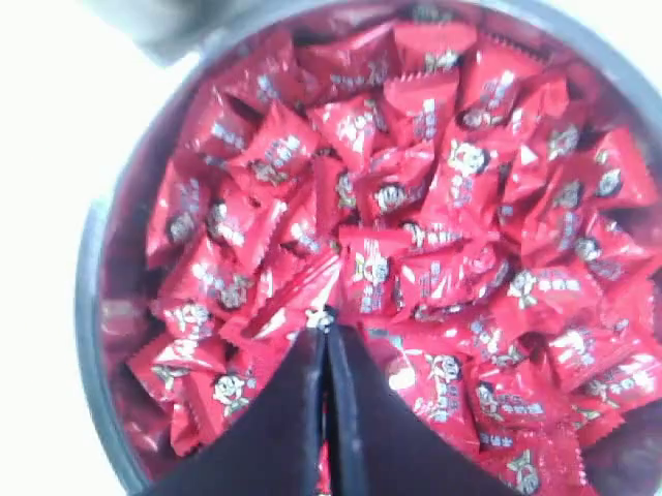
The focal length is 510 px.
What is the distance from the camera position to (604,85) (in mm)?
182

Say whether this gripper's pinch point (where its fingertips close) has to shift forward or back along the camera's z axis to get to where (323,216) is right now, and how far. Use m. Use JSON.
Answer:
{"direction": "forward", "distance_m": 0.073}

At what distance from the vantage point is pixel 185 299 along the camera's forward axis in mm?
206

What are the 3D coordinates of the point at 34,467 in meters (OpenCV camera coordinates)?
(-0.129, 0.106, 0.225)

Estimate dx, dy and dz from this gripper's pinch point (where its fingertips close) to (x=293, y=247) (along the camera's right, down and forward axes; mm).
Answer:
(-14, -23, 85)

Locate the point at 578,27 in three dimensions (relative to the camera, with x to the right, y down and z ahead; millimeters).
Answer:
(86, -68, 176)

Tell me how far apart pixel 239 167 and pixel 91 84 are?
0.251ft

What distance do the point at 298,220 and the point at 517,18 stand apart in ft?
0.35

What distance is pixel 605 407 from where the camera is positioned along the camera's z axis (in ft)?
0.64

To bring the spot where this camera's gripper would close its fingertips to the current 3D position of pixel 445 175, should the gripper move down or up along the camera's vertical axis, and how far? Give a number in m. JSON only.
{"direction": "up", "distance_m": 0.051}

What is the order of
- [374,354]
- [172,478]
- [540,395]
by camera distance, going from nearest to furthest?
[172,478] → [540,395] → [374,354]

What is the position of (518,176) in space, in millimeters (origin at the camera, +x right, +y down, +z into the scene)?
(67, -18, 180)

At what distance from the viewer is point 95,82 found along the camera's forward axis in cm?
21.9

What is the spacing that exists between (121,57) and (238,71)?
0.220ft

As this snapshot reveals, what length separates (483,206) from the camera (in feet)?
0.61

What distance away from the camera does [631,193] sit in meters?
0.19

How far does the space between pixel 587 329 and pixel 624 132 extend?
0.07 m

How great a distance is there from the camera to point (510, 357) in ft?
0.66

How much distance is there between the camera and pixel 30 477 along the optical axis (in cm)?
22.5

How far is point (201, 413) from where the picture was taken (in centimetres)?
20.1

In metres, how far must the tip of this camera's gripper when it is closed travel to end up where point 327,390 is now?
0.02

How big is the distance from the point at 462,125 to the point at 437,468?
16.1cm

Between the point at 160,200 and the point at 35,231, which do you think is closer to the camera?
the point at 160,200

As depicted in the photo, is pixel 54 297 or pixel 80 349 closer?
pixel 80 349

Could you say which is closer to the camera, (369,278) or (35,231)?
(369,278)

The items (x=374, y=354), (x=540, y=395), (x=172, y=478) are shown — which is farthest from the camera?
(x=374, y=354)

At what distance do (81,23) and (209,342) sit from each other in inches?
5.69
